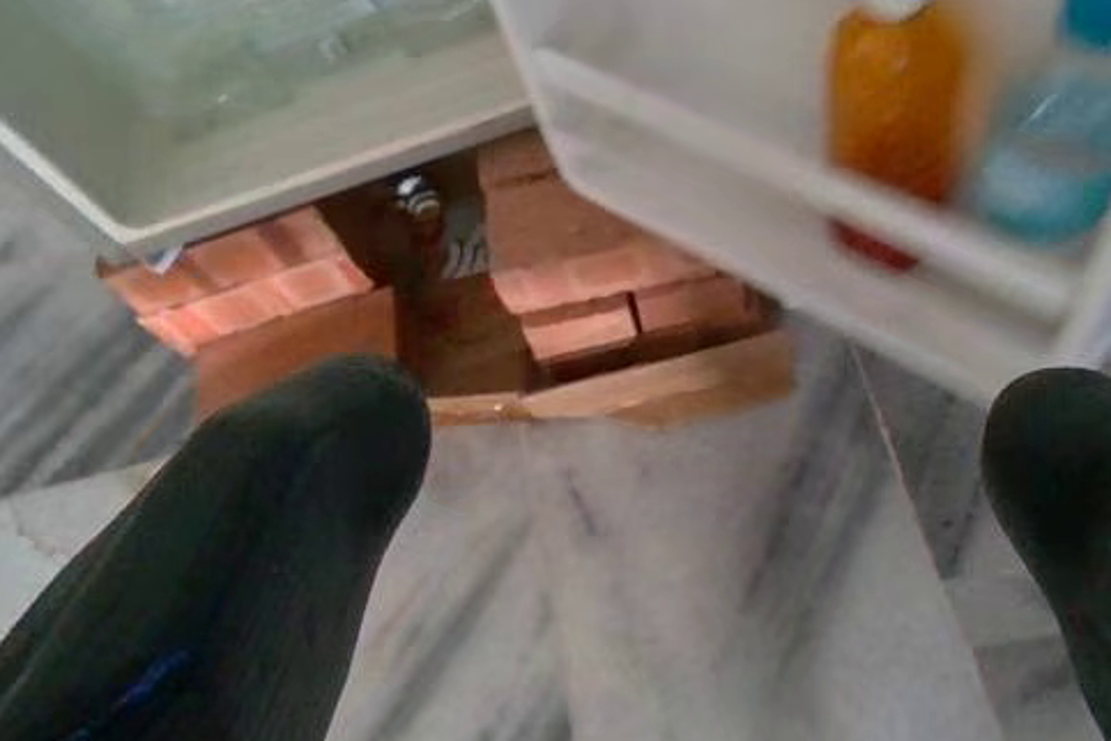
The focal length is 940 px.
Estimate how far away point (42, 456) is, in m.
0.96
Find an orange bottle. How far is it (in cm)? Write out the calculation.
Pixel: (900, 58)
Edge pixels: (830, 69), (963, 75)
Apparent size = sqrt((963 - 830)^2 + (75 - 69)^2) = 133 px
True size: about 6.0 cm
Distance from the camera = focal length * true size / apparent size = 940 * 6.0 / 133 = 42.4 cm
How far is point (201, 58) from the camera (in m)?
0.74
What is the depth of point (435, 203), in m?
0.98
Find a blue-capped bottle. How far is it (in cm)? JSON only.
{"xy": [1063, 143], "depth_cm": 38.9}
